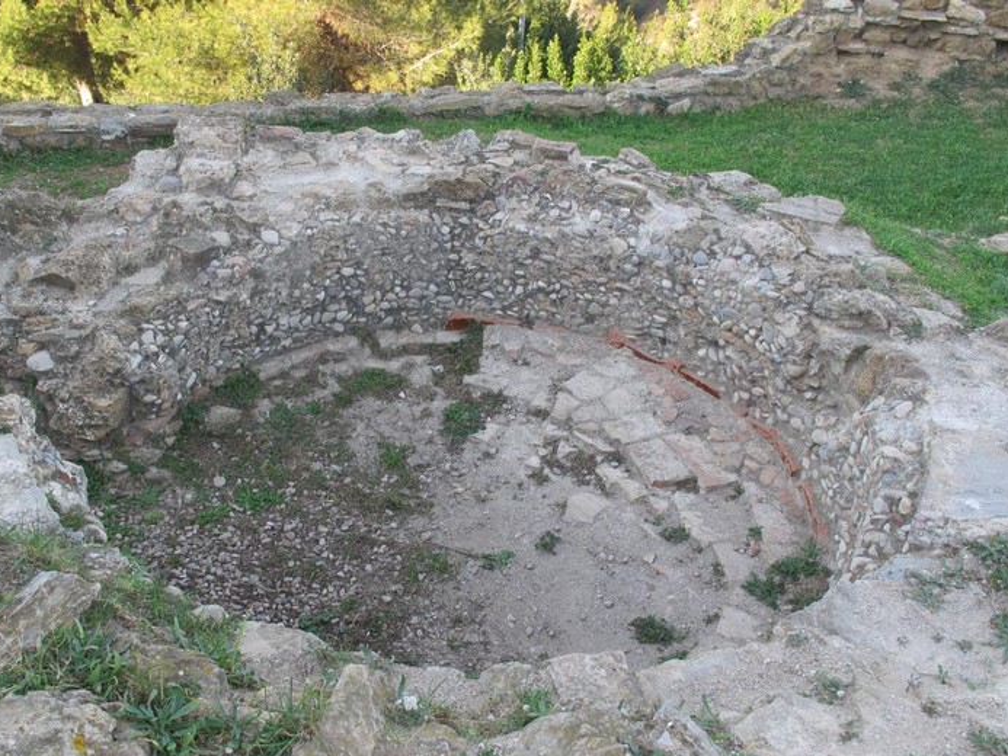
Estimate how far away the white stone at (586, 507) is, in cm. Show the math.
Opposite edges: (565, 506), (608, 506)
Physical size: about 31.4 cm
Apparent size = 608 - 565 = 43 px
Focal length: about 890 px
Depth = focal length * physical size / apparent size = 890 * 31.4 / 43 = 649.9 cm
